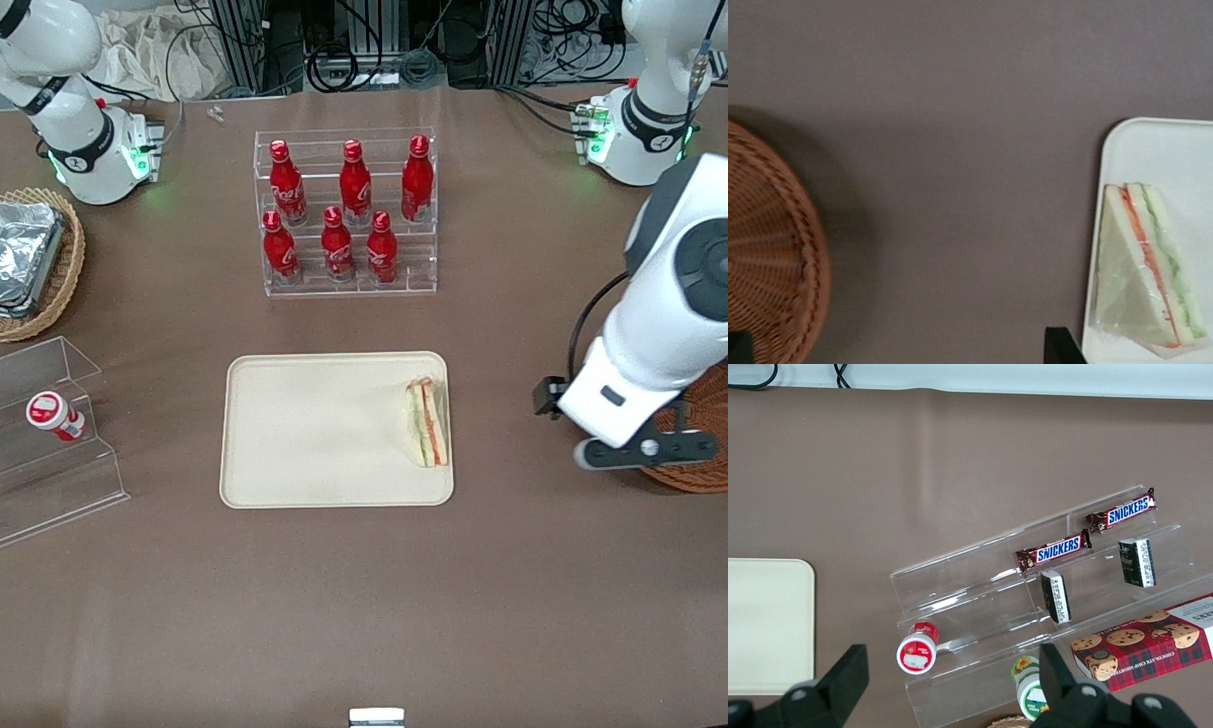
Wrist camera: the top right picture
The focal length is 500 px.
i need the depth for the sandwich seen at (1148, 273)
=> Maybe 41.5 cm.
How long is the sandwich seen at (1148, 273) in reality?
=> Best guess, 15.2 cm.
